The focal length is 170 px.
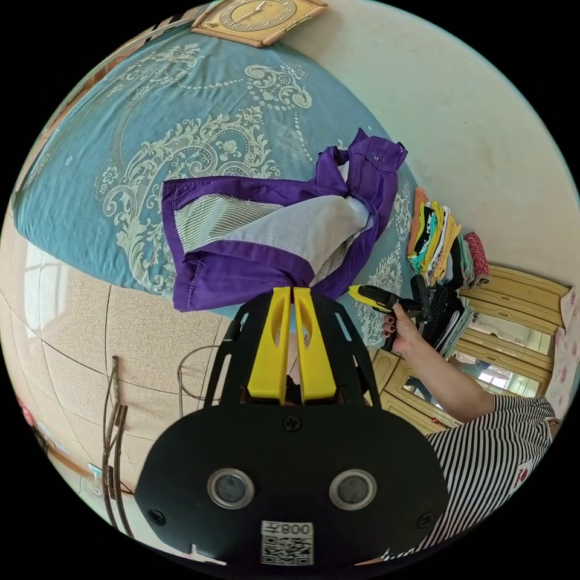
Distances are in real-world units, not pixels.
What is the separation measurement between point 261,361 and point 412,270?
2.991ft

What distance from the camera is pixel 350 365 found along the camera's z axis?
70 mm

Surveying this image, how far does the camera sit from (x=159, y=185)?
0.645 ft

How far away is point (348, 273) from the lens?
0.40 m

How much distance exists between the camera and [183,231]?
0.22 meters

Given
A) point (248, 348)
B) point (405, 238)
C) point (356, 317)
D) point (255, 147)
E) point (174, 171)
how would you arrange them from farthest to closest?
point (405, 238)
point (356, 317)
point (255, 147)
point (174, 171)
point (248, 348)

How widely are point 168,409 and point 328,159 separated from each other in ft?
4.32

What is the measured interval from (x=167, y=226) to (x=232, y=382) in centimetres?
27.6

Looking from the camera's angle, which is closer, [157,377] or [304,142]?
[304,142]

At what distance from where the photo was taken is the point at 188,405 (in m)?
0.75

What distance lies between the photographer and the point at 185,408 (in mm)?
740

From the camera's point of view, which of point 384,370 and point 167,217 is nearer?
point 167,217

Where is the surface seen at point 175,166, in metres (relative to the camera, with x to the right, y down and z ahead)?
(-0.203, -0.221, 0.201)

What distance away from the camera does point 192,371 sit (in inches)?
29.04

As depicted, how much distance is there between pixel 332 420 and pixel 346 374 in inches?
0.93

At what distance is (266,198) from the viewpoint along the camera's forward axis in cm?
28.6

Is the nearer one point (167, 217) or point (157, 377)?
point (167, 217)

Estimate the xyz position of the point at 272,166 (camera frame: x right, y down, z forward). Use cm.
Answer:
(-4.1, -26.3, 29.2)

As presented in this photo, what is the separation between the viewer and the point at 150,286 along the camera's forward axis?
22.7 cm

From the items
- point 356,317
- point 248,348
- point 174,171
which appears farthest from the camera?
point 356,317

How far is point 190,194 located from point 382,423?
339mm

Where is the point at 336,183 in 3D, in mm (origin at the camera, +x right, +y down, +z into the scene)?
(105, -260, 345)

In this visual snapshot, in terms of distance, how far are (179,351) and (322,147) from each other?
969mm
